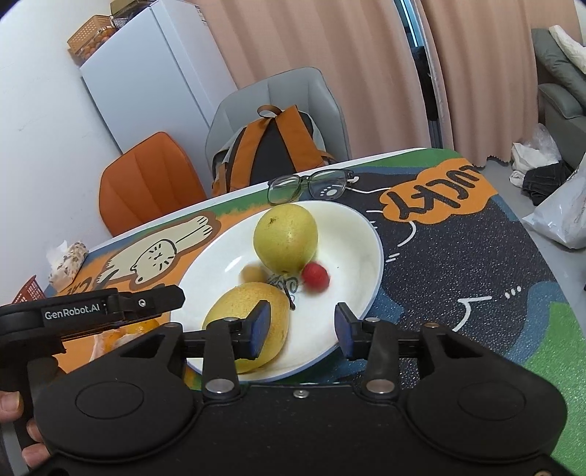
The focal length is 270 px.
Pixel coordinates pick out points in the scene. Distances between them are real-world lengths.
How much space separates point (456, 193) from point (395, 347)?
27.2 cm

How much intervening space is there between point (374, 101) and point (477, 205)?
126.3 cm

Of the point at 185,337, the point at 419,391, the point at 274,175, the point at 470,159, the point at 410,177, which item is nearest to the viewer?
the point at 419,391

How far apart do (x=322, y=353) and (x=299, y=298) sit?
89mm

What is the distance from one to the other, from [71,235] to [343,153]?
1.03m

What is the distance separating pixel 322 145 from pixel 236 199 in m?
0.31

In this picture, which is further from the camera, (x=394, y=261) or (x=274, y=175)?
(x=274, y=175)

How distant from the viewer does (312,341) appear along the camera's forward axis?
0.652 feet

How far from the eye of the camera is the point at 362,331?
0.10 meters

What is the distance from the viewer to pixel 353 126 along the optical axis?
1.39 meters

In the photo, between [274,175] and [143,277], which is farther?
[274,175]

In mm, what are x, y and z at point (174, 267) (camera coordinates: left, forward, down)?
(190, 378, 39)

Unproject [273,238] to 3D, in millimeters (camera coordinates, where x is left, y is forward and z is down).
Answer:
(24, 239, -3)

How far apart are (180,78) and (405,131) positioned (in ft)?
3.87

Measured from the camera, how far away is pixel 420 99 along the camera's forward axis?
1244 millimetres

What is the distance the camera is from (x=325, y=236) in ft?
0.90

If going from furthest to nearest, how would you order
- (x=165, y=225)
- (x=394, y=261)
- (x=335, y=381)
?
1. (x=165, y=225)
2. (x=394, y=261)
3. (x=335, y=381)

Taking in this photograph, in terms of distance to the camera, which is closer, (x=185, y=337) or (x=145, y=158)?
(x=185, y=337)

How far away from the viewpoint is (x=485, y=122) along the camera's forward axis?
1235 millimetres

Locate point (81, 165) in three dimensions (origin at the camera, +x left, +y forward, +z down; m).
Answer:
(0.943, 0.856, -0.328)

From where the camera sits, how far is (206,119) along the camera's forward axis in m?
0.98

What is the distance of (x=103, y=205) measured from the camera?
0.93 metres

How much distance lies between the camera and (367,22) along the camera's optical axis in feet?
3.32
